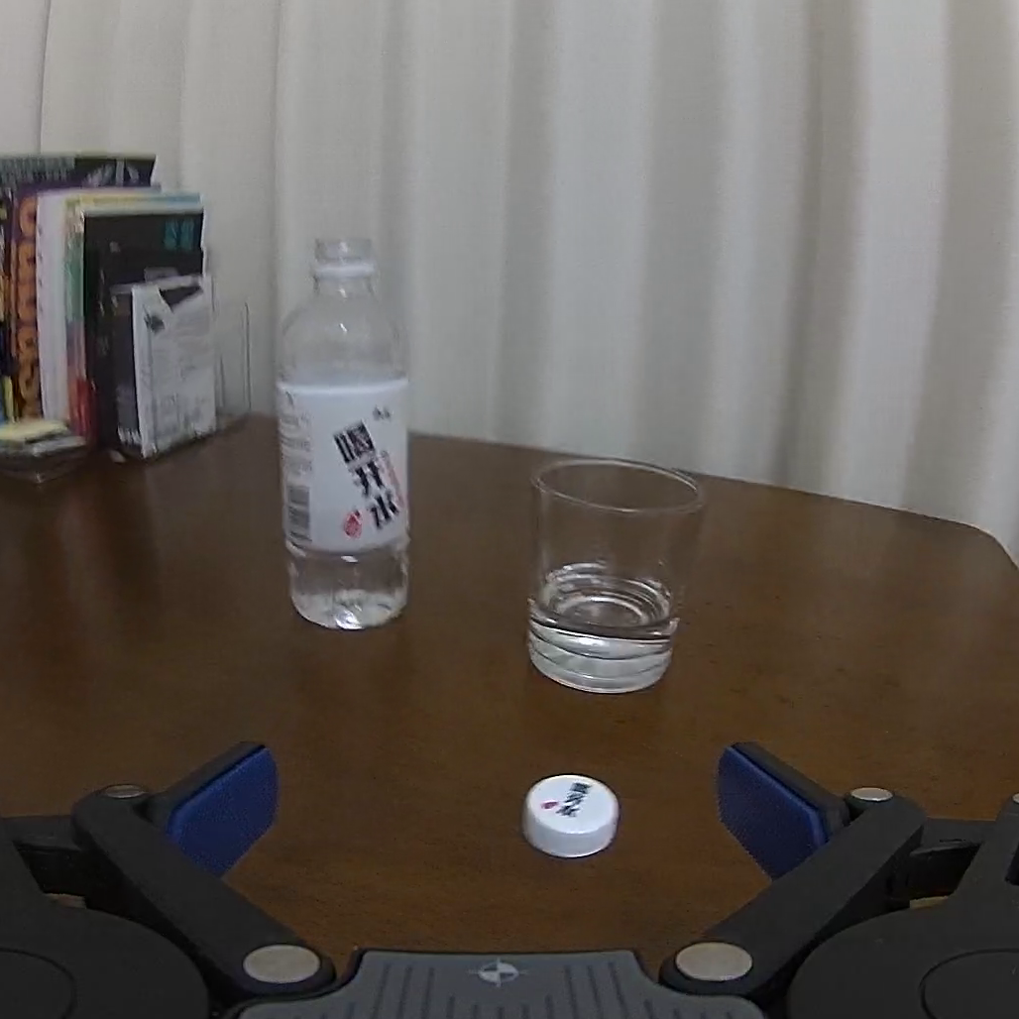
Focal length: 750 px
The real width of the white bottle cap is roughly 1.2 in.
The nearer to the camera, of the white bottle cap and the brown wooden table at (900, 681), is the white bottle cap.
